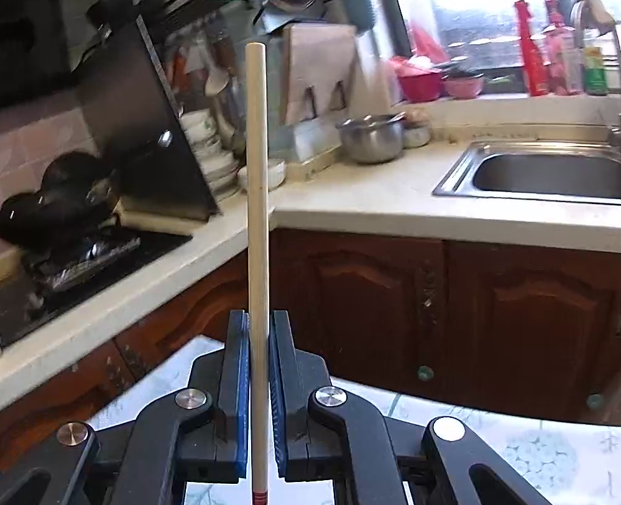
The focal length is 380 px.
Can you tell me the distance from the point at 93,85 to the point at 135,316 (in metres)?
0.778

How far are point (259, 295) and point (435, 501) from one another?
72mm

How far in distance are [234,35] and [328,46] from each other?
270 millimetres

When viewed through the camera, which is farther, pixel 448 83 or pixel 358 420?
pixel 448 83

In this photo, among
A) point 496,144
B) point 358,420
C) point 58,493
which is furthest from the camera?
point 496,144

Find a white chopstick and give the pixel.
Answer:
[255,208]

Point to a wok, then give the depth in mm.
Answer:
[69, 194], 729 mm

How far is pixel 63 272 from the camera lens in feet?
2.386

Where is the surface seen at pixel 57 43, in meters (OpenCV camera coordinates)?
(-0.816, -0.698, 0.951)

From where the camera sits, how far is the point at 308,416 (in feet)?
0.267

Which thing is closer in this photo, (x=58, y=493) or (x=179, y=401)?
(x=58, y=493)

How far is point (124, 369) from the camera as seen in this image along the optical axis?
62.9 centimetres

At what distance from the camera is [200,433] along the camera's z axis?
74mm

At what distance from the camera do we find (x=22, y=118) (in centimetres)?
93.8

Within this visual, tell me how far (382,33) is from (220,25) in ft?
1.637

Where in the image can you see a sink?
[555, 175]

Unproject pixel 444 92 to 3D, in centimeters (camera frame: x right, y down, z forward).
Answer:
(38.5, -43.0, 97.0)

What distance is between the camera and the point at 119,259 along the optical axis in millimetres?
792

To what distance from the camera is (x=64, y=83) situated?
3.322 ft

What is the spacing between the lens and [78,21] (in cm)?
97.9
